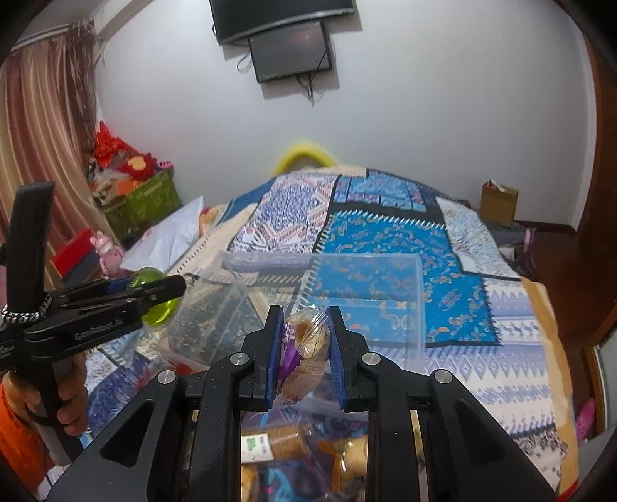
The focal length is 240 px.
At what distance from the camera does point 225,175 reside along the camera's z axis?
4.705ft

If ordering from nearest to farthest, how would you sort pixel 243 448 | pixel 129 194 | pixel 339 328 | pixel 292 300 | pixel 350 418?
1. pixel 339 328
2. pixel 243 448
3. pixel 350 418
4. pixel 292 300
5. pixel 129 194

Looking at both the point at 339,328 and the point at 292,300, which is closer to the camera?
the point at 339,328

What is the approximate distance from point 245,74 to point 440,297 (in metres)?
1.363

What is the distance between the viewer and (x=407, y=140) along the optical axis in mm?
1057

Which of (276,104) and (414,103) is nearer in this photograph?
(414,103)

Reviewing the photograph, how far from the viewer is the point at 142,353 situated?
0.940 ft

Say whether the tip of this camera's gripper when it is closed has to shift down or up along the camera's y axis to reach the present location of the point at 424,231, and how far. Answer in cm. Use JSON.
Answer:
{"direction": "up", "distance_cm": 8.1}

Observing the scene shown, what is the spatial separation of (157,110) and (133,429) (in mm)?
1809

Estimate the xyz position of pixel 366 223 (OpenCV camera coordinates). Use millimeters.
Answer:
(116, -58, 409)

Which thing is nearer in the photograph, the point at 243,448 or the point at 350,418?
the point at 243,448

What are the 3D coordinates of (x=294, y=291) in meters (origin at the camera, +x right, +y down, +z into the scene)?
(-0.010, 0.049, 0.328)

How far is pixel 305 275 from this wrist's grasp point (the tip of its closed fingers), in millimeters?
216

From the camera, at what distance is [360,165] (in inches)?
47.82

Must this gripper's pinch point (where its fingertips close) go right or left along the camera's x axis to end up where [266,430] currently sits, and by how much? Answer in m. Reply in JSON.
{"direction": "left", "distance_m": 0.030}

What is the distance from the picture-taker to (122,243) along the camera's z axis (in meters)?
1.373

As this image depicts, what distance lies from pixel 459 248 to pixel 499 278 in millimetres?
93

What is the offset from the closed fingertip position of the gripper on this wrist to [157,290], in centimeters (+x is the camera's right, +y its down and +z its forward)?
(-10.6, -1.2, 2.1)

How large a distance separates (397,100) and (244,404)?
1.300 m

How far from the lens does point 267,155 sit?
1.300 m

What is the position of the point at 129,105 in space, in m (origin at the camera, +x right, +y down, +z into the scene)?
(-1.288, -1.129, 1.166)

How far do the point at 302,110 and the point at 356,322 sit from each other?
3.870 ft

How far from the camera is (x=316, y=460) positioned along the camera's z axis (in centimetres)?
14.6

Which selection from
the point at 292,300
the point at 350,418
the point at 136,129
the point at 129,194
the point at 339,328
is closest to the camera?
the point at 339,328

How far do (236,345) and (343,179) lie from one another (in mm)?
410

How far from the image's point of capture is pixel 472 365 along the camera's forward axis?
17.9 centimetres

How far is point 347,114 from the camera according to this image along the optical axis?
3.461 feet
